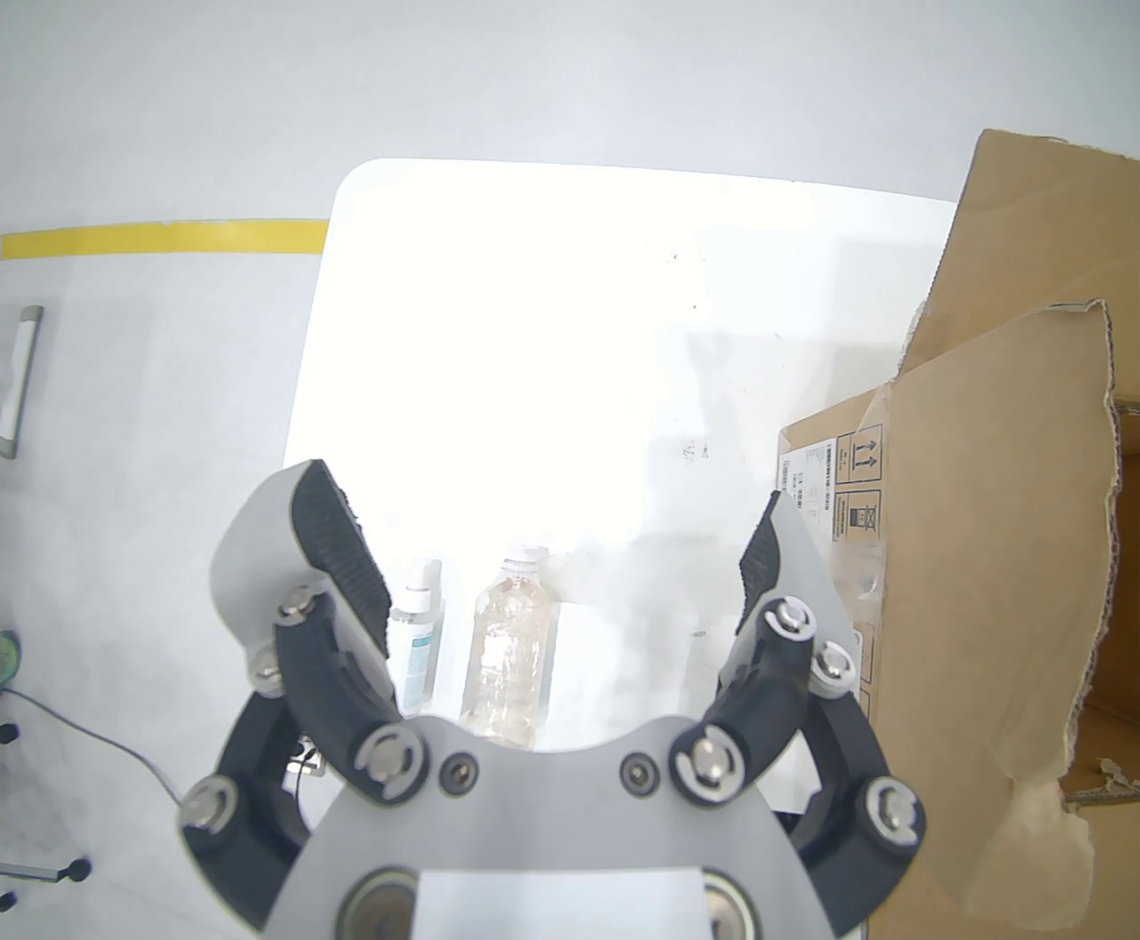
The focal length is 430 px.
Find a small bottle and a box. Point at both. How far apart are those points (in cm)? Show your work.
Small bottle: at (512, 611), depth ≈ 37.6 cm
Box: at (972, 498), depth ≈ 16.7 cm
Difference across the image ≈ 23.8 cm
Depth difference = 37.6 − 16.7 = 20.9 cm
Straight-line distance = √(difference across the image² + depth difference²) = √(23.8² + 20.9²) = 31.7 cm
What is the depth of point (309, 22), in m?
1.174
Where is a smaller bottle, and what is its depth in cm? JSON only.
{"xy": [410, 618], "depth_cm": 38.2}
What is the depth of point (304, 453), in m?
0.434
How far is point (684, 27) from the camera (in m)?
1.071
